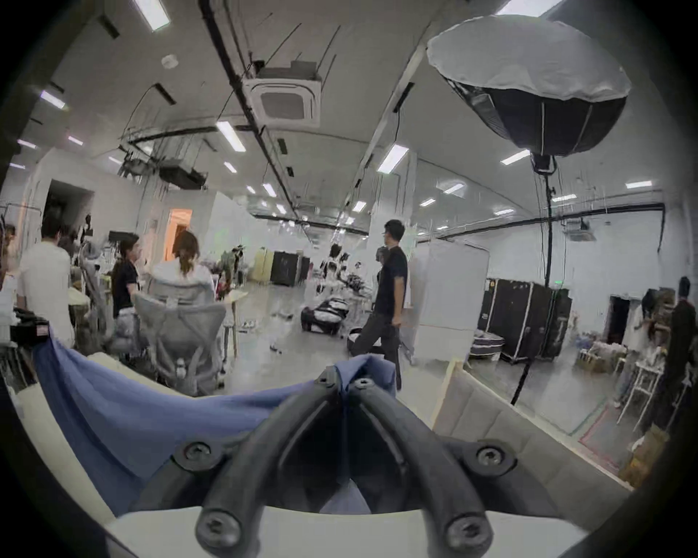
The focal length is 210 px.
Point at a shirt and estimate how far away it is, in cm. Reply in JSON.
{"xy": [396, 264], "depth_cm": 180.2}
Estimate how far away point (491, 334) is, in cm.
316.8
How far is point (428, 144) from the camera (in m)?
4.687
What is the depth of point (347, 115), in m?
4.042
